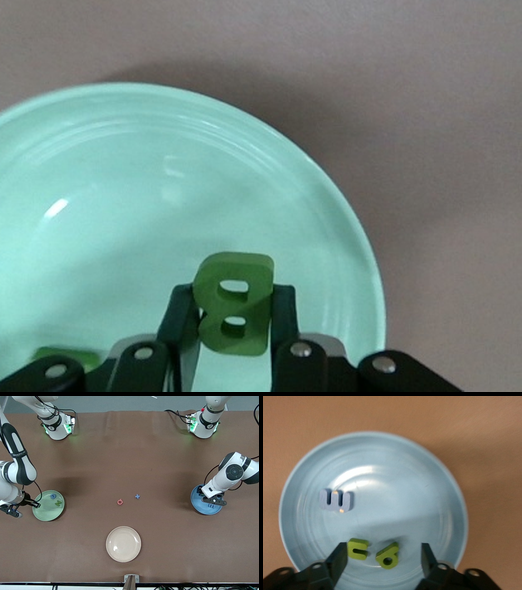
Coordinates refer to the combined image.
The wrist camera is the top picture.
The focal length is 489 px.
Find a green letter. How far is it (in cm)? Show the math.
Pixel: (232, 302)
Edge pixels: (228, 354), (235, 253)
Apparent size = √((235 − 228)² + (354 − 253)²) = 101 px
Actual size ≈ 3.1 cm
Depth = focal length × actual size ÷ apparent size = 489 × 3.1 ÷ 101 = 15.0 cm
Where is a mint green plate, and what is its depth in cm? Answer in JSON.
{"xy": [49, 207], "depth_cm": 20.6}
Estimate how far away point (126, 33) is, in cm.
19.7
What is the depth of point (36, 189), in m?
0.204
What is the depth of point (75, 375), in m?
0.108
